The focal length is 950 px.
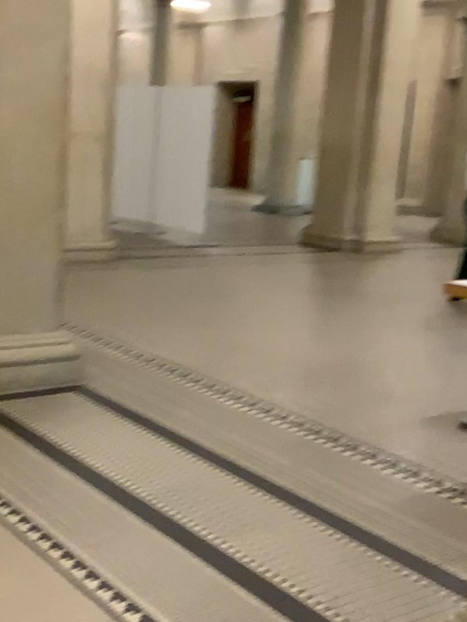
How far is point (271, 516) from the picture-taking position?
11.8 feet

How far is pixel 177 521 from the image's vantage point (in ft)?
11.4

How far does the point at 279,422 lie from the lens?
4713mm

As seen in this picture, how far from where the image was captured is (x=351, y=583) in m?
3.09

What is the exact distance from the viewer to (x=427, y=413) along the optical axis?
16.0 feet
